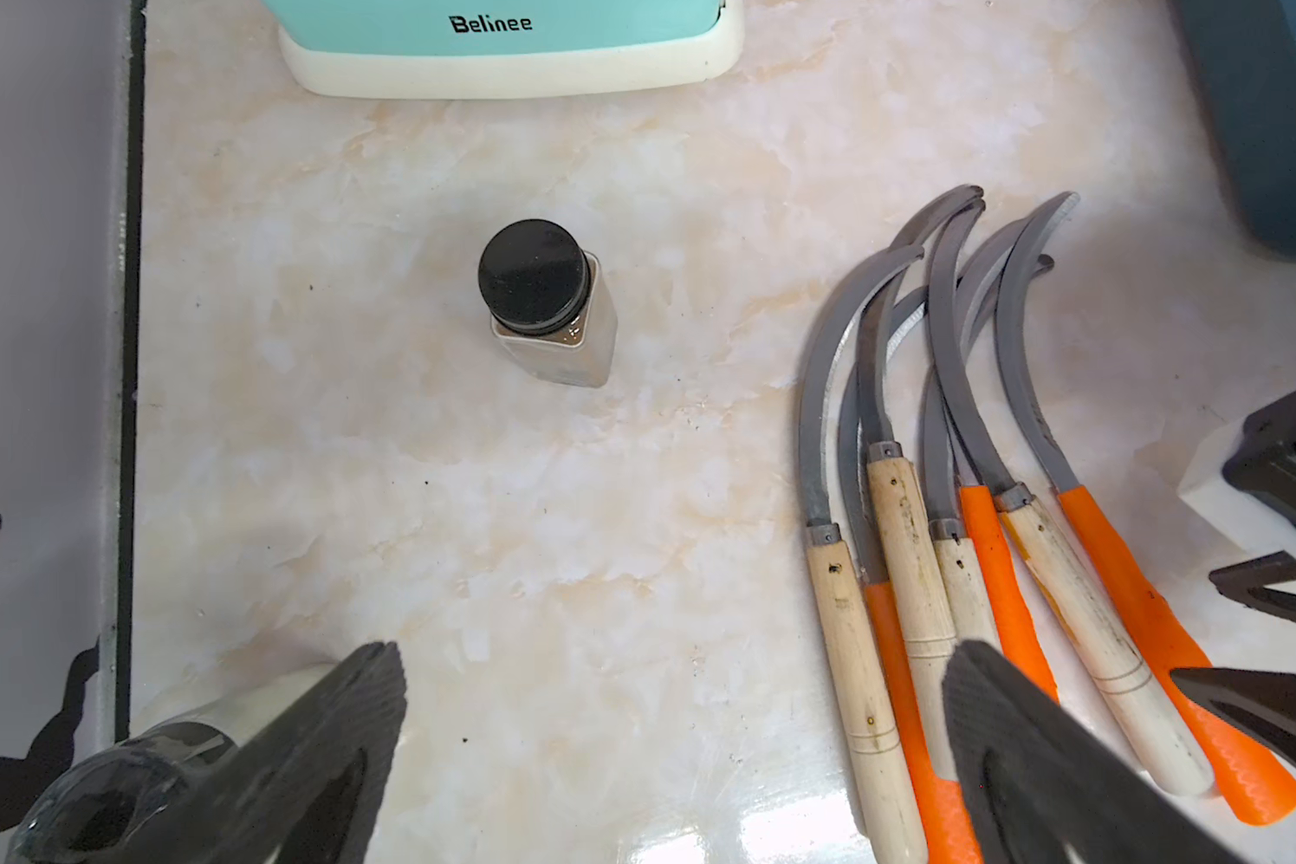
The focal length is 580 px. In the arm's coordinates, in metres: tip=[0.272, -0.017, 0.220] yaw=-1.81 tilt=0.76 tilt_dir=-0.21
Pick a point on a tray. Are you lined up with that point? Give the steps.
Tray: pixel (1232, 76)
Where the gripper would land if lowered straight down: (679, 584)
Error right in the image ≈ 0.315 m
Error up in the image ≈ 0.254 m
Image right, in the arm's axes = (cos(yaw), sin(yaw)) = (cos(-1.81), sin(-1.81)) = (-0.237, -0.972)
Image up, in the arm's axes = (-sin(yaw), cos(yaw)) = (0.972, -0.237)
Move = error right * image right + error up * image up = 0.315 * (-0.237, -0.972) + 0.254 * (0.972, -0.237) = (0.172, -0.366) m
Goal = tip + move = (0.272, -0.017) + (0.172, -0.366) = (0.444, -0.383) m
Length of the move = sqrt(0.172^2 + (-0.366)^2) = 0.404 m
Lined up (within 0.02 m)? 0.404 >= 0.02, so no
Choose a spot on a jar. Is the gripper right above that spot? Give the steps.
Jar: pixel (542, 297)
Where the gripper would land if lowered straight down: (679, 584)
Error right in the image ≈ -0.051 m
Error up in the image ≈ 0.104 m
Image right, in the arm's axes = (cos(yaw), sin(yaw)) = (cos(-1.81), sin(-1.81)) = (-0.237, -0.972)
Image up, in the arm's axes = (-sin(yaw), cos(yaw)) = (0.972, -0.237)
Move = error right * image right + error up * image up = -0.051 * (-0.237, -0.972) + 0.104 * (0.972, -0.237) = (0.113, 0.025) m
Goal = tip + move = (0.272, -0.017) + (0.113, 0.025) = (0.385, 0.008) m
Length of the move = sqrt(0.113^2 + 0.025^2) = 0.116 m
Lined up (within 0.02 m)? 0.116 >= 0.02, so no
